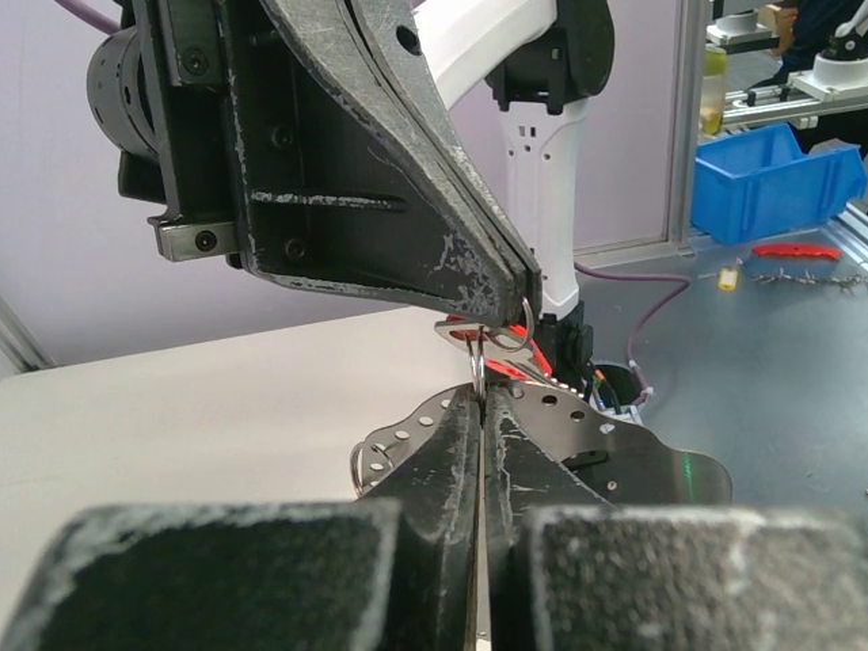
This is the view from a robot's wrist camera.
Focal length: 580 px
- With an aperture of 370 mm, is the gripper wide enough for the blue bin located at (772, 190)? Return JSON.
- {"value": true}
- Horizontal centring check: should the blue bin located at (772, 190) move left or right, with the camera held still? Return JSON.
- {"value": "left"}
